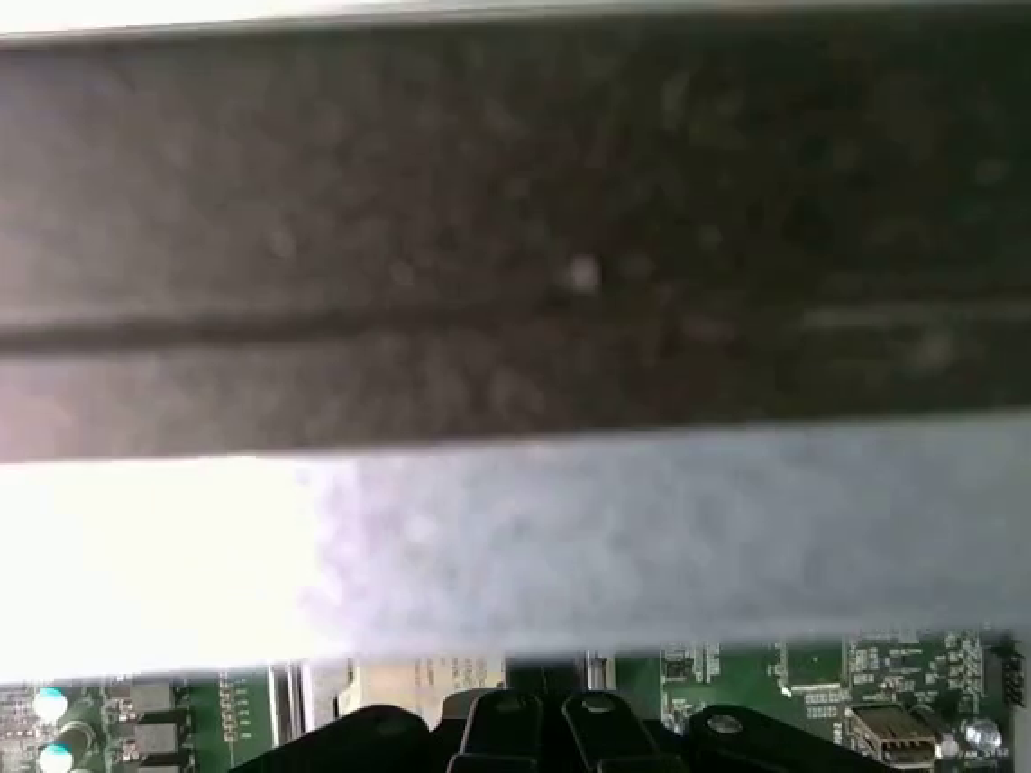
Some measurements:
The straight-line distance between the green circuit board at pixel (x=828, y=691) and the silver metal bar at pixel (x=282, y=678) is one hundred thirty-five millimetres.
